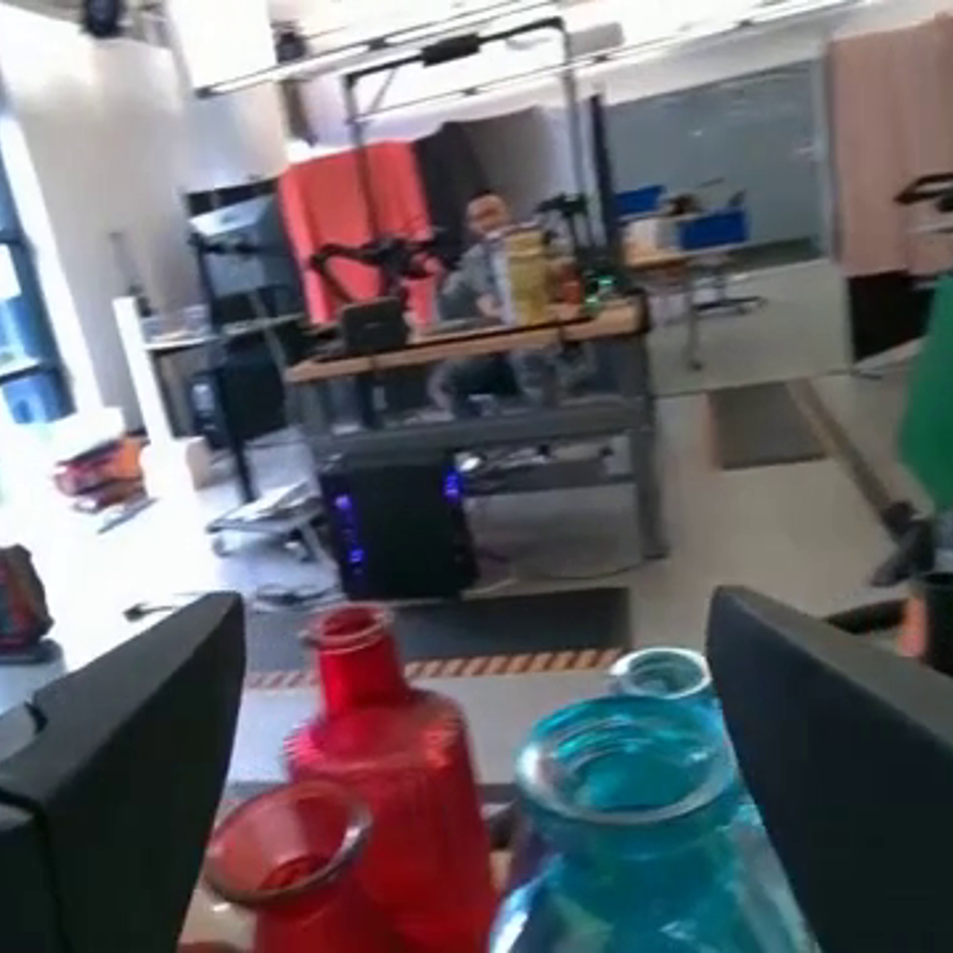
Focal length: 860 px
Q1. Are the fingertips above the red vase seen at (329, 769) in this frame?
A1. Yes.

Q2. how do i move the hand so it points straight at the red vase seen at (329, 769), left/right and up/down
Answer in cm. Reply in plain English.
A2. Needs 3.2 cm to the left and 11.0 cm down to point at the red vase seen at (329, 769).

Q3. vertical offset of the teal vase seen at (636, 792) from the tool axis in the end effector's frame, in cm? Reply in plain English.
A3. Go 6.1 cm down.

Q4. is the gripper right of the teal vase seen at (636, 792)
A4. No.

